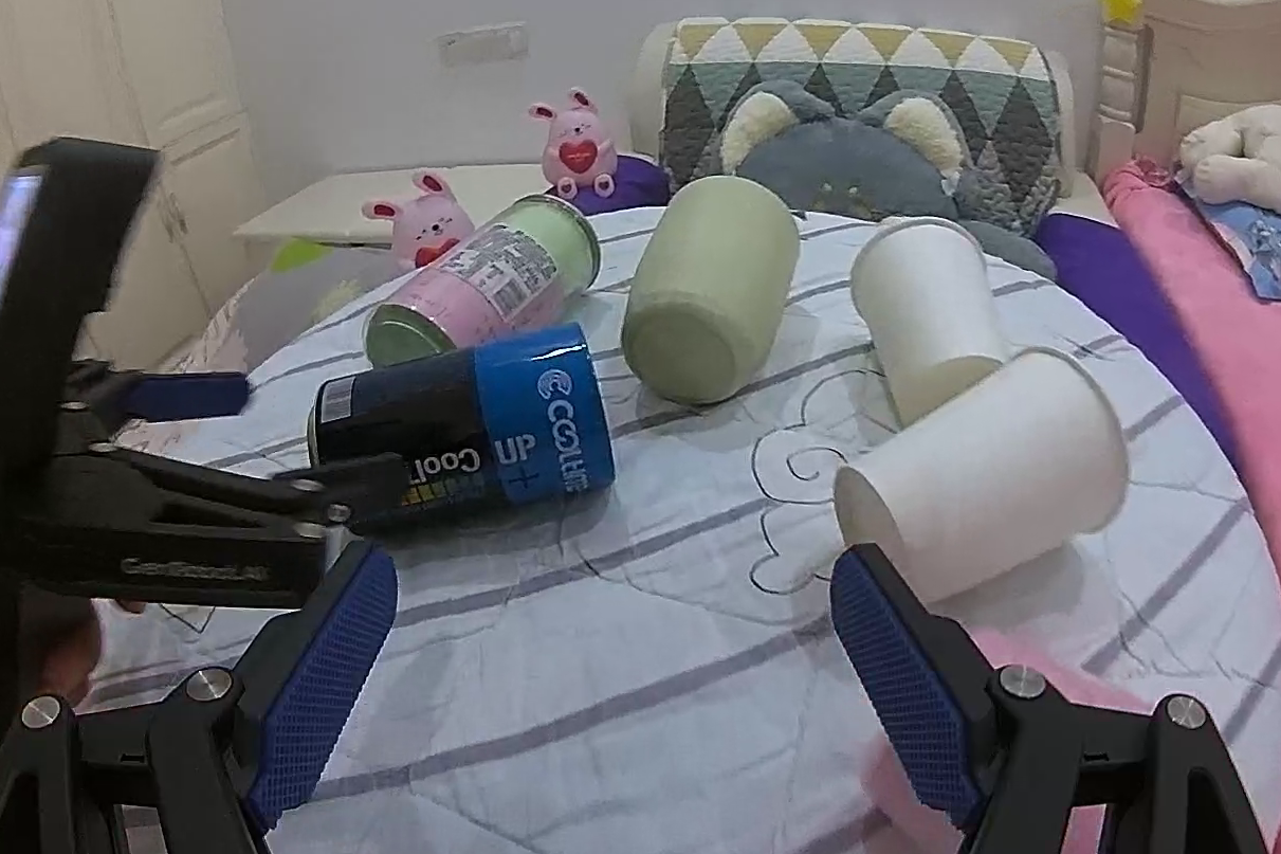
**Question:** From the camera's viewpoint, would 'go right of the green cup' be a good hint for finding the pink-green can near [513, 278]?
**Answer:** no

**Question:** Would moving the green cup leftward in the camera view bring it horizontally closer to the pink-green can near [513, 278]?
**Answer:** yes

